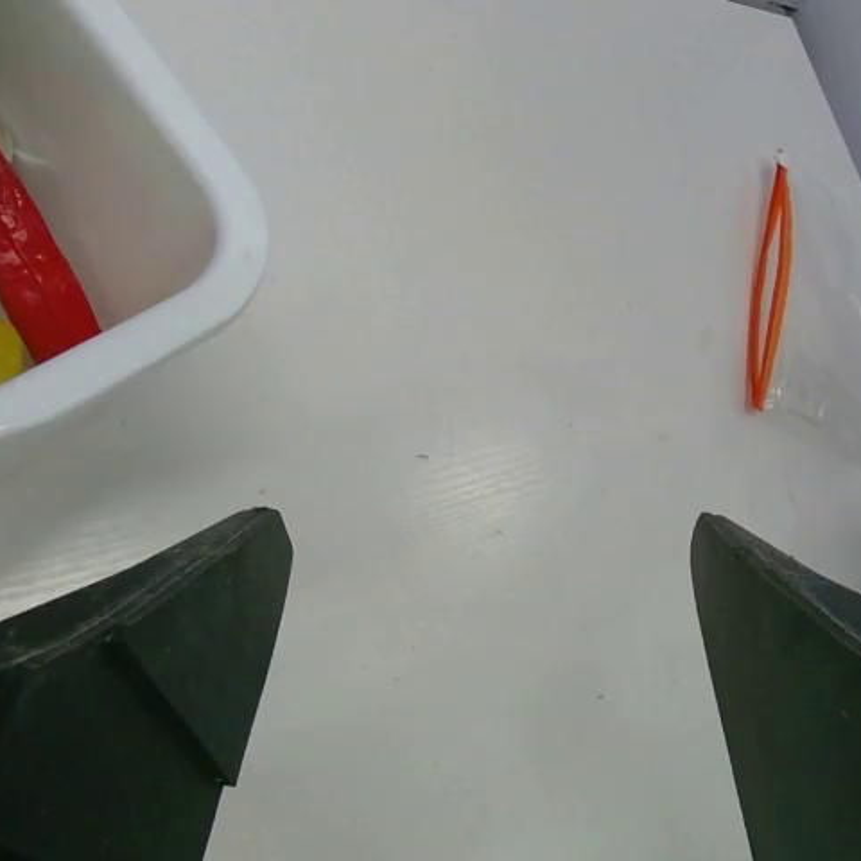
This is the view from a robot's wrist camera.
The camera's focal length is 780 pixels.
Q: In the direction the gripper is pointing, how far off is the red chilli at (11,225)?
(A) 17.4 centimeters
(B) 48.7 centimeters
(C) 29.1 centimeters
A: A
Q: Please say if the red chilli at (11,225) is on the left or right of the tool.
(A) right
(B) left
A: B
